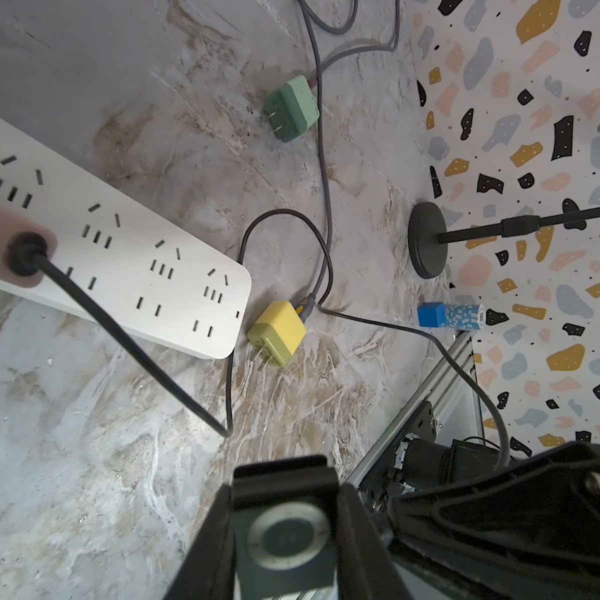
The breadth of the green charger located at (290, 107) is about 5.0 centimetres.
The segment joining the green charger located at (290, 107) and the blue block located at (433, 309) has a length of 36.8 centimetres.
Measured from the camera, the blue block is 53.8 centimetres away.
